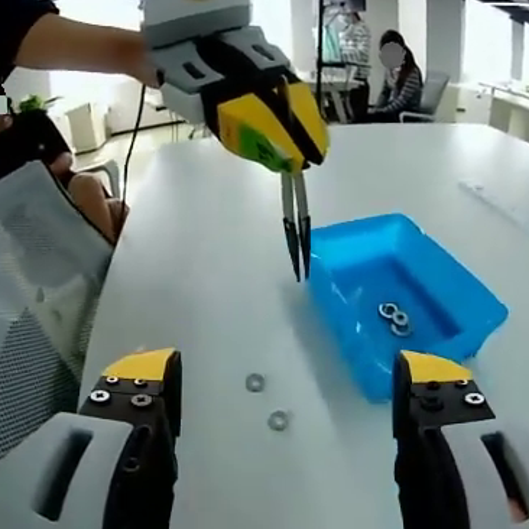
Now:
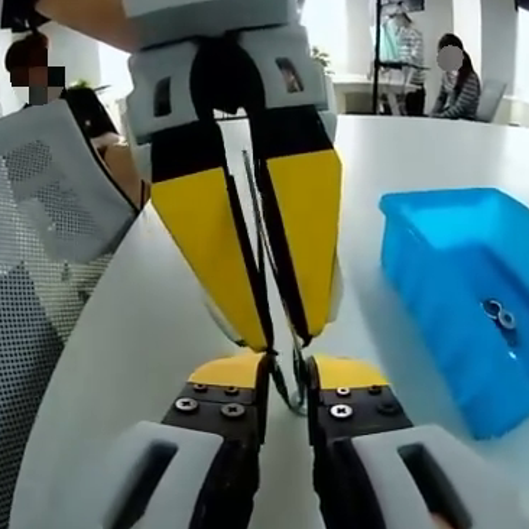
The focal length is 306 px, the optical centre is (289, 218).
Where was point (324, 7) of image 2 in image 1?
[270, 6]
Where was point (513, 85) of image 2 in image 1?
[459, 73]
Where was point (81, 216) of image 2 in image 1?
[68, 258]
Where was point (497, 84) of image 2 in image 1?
[440, 75]
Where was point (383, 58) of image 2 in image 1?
[326, 58]
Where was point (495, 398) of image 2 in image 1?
[372, 376]
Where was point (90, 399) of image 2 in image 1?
hidden
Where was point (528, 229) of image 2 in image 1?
[423, 246]
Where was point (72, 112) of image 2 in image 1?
[48, 168]
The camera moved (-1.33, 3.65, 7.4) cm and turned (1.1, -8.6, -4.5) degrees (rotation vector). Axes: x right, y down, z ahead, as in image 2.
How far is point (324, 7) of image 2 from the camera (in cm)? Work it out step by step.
In image 1: (270, 6)
Lens distortion: too large to triangulate
Estimated depth ~ 340.5 cm
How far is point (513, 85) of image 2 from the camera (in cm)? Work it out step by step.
In image 1: (459, 73)
Lens distortion: too large to triangulate
Estimated depth ~ 316.6 cm
